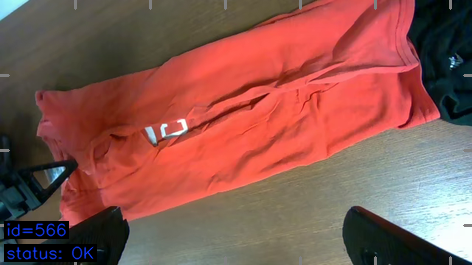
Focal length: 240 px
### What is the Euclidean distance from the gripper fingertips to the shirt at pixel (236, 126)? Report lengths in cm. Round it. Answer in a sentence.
The fingertips are 29cm from the shirt at pixel (236, 126).

